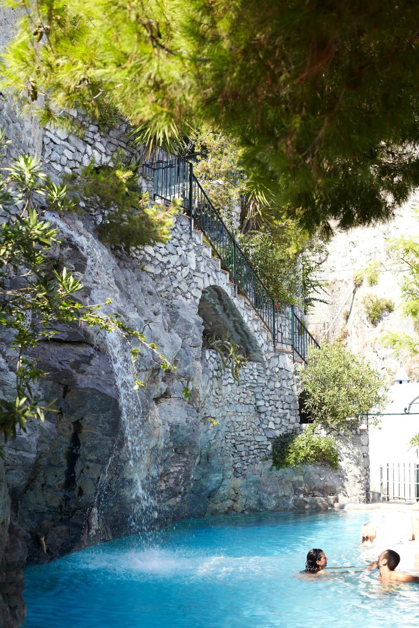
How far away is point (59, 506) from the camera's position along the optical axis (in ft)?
25.5

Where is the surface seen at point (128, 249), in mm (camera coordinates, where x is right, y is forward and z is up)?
(-1460, 10852, 1158)

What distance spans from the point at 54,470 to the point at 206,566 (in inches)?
90.2

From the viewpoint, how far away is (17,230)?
434 centimetres

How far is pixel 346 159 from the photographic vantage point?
408 cm

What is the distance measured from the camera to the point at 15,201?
15.7 ft

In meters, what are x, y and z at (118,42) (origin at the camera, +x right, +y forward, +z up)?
(-0.53, 3.56, 1.60)

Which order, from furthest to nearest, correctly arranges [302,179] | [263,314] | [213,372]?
1. [263,314]
2. [213,372]
3. [302,179]

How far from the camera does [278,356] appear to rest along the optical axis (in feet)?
48.9

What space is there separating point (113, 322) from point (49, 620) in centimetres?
283

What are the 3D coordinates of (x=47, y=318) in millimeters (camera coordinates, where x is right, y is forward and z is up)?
(-1231, 4602, -32)

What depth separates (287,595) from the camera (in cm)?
650

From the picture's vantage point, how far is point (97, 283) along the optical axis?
8844 mm

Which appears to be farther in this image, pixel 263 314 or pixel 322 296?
pixel 322 296

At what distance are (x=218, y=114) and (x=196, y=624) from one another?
4487mm

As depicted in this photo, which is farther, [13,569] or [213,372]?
[213,372]

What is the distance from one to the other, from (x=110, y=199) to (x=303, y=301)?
9231mm

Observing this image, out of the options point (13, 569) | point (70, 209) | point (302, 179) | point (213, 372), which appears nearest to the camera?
point (302, 179)

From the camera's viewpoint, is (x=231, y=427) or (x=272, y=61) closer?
(x=272, y=61)

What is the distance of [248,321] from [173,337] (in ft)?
12.0

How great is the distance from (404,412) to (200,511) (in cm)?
1001

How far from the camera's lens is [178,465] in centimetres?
1052

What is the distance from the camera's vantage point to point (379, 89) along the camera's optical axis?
3.75 meters
